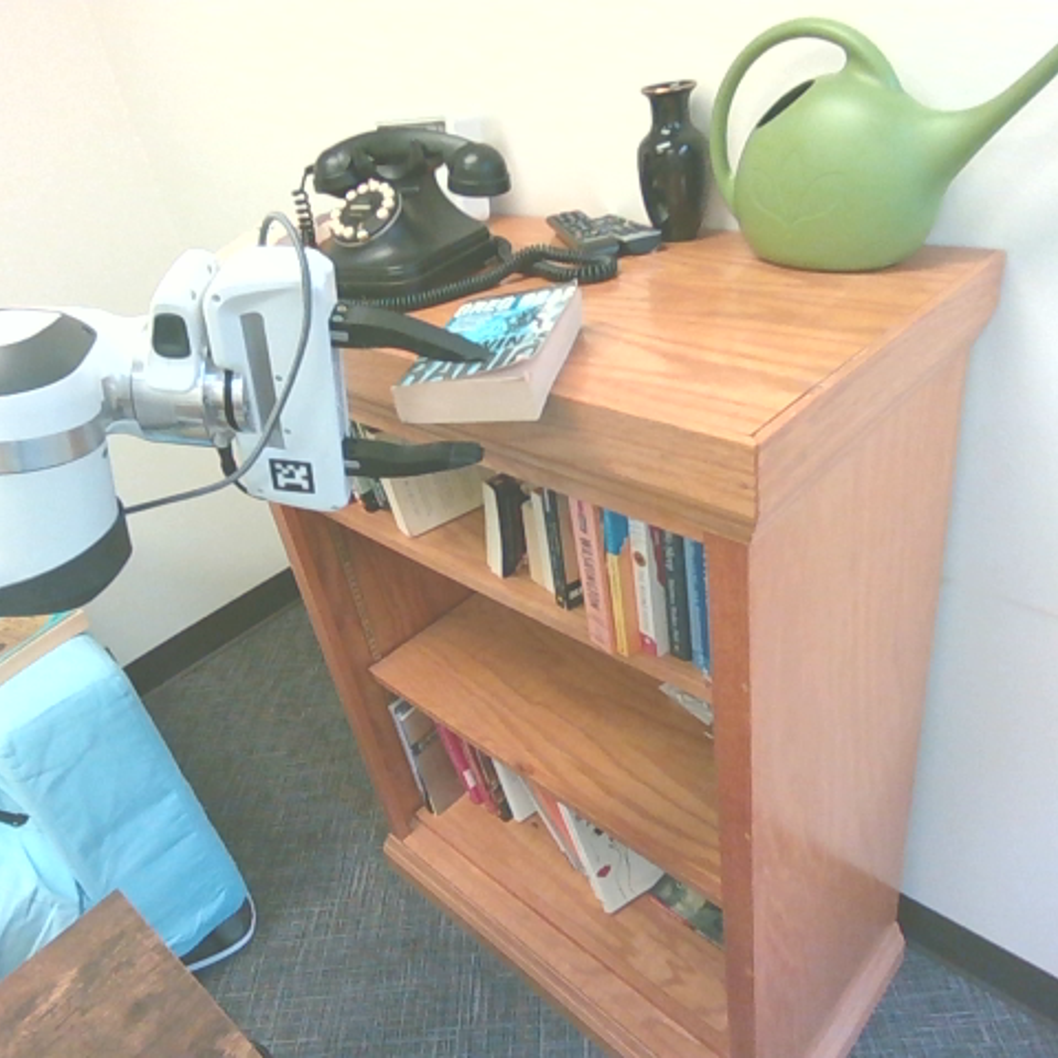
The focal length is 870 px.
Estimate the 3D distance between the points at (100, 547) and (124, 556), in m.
0.024
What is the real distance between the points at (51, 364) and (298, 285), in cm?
14.4
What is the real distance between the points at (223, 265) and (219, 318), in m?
0.032
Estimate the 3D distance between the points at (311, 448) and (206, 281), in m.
0.131
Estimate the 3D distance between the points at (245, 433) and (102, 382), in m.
0.098
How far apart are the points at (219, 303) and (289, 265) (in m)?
0.049
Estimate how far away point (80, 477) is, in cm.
51.5
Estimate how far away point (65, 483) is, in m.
0.509
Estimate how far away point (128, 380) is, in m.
0.558
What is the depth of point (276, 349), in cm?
55.8
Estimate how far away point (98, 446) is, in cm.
52.5
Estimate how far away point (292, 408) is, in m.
0.592
